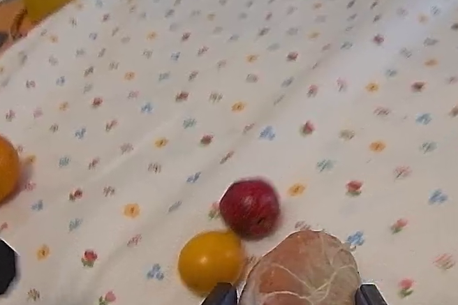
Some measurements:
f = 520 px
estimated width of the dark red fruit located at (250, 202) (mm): 25
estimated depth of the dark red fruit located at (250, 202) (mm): 210
